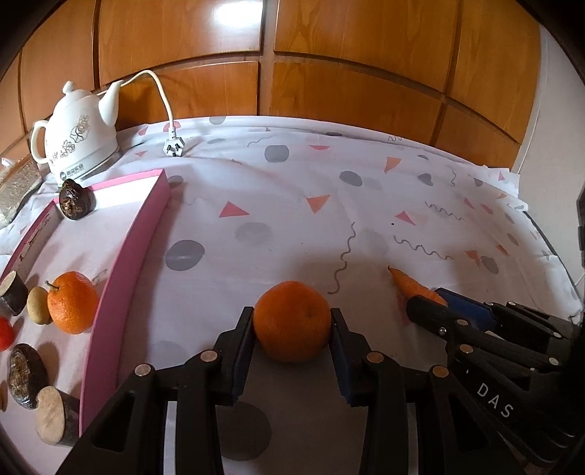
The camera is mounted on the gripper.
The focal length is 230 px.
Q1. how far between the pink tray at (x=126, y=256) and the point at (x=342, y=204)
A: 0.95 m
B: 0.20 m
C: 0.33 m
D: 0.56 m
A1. B

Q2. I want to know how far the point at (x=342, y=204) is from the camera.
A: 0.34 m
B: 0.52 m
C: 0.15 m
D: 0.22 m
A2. D

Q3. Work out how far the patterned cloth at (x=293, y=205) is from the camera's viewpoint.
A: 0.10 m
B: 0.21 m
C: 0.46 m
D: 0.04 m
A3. B

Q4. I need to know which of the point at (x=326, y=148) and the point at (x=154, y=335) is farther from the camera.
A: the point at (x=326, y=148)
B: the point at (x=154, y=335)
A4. A

